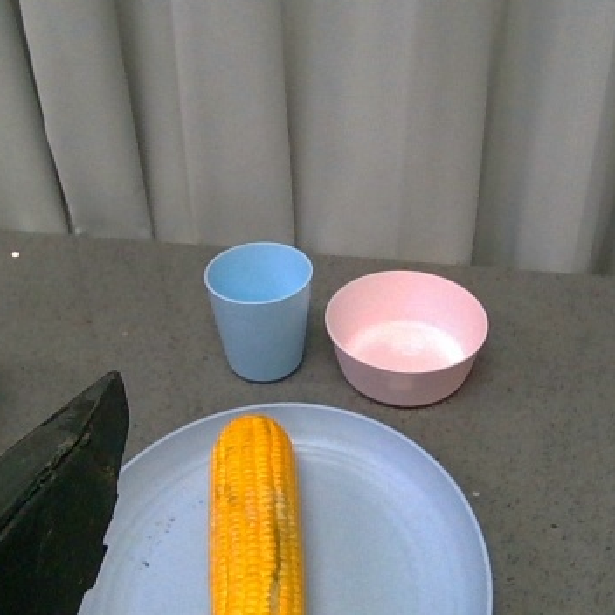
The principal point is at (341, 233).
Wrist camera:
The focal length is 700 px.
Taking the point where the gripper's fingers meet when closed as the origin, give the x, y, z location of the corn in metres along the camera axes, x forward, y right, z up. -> 0.270, -0.054, -0.113
